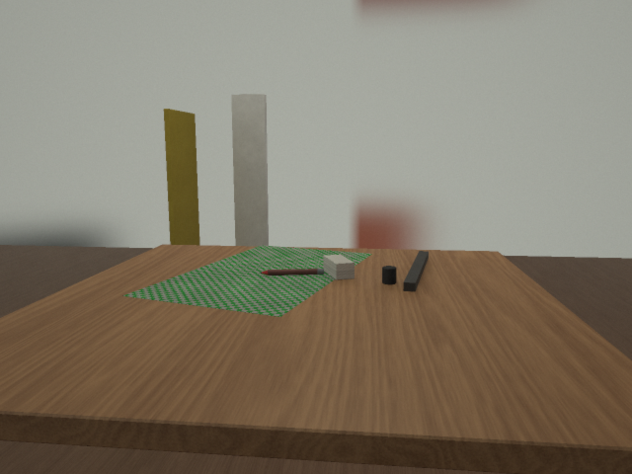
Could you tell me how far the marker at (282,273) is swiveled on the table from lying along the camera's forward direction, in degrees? 85°.
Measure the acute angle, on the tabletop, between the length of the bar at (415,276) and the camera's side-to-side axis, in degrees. 73°.
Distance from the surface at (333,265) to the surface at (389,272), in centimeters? 10.7 cm.
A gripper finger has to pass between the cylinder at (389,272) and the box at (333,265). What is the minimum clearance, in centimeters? 5.4 cm.
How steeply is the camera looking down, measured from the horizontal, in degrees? 10°.
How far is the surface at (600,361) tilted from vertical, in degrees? 90°.
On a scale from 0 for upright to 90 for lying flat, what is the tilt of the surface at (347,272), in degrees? 0°.
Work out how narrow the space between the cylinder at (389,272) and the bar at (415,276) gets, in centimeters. 1.8 cm.
